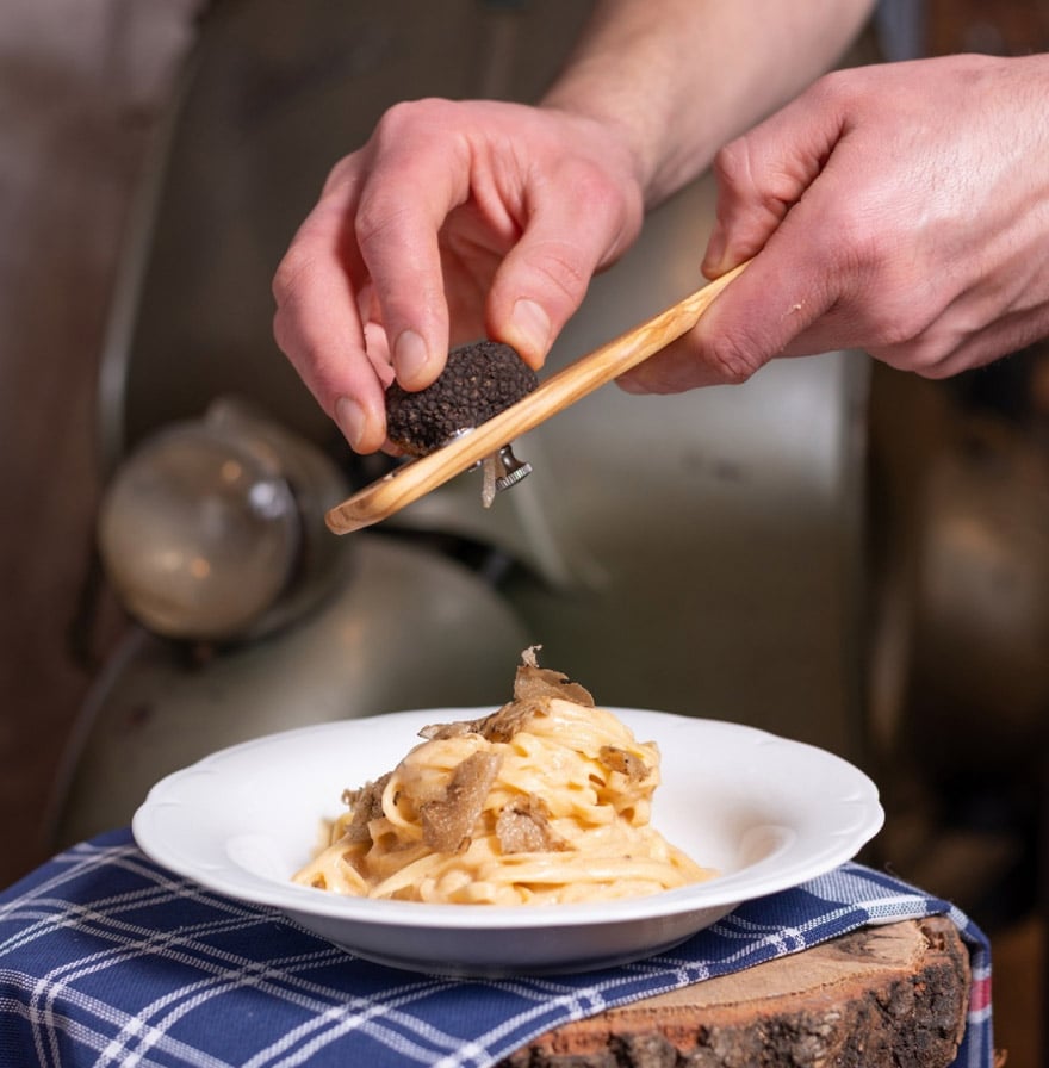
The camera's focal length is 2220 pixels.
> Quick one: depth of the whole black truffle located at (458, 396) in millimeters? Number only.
816
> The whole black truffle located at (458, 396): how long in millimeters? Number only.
57
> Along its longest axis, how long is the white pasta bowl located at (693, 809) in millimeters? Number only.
262
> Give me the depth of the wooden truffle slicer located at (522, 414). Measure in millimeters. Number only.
789
